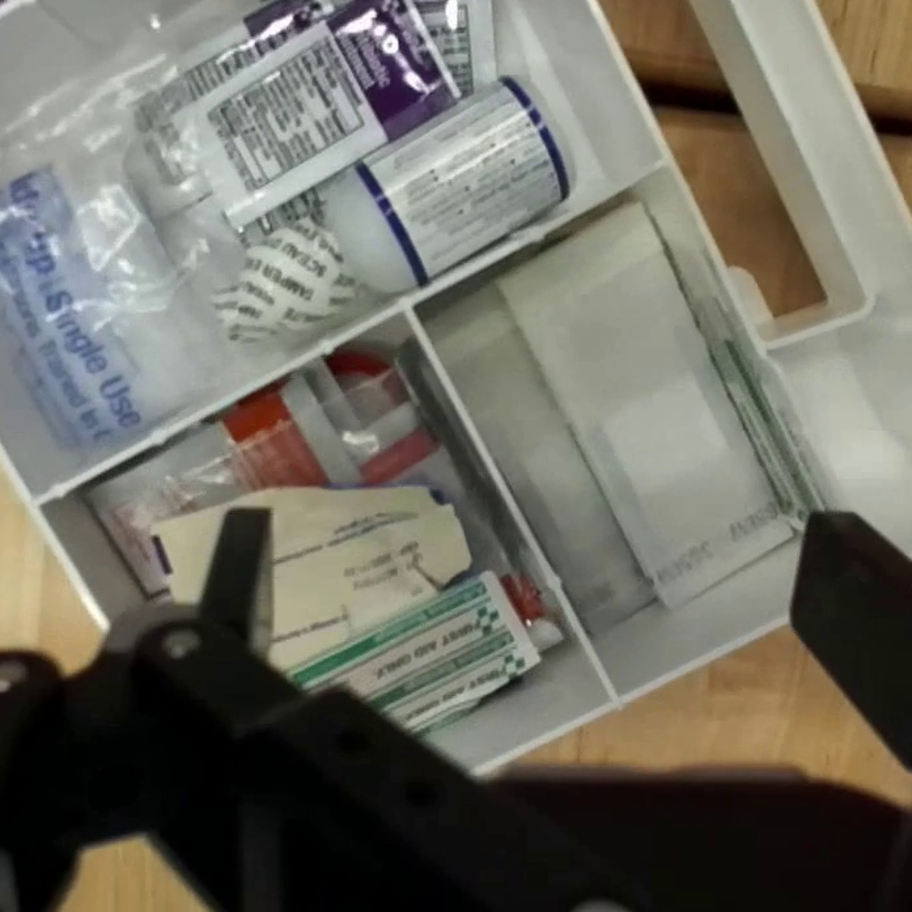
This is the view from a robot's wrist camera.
the open white box depth value: 24.6cm
the white bottle measured length: 5.3cm
width across the white bottle: 3.1cm
the open white box located at [859, 427]–the beige packet located at [360, 547] distance: 13.3cm
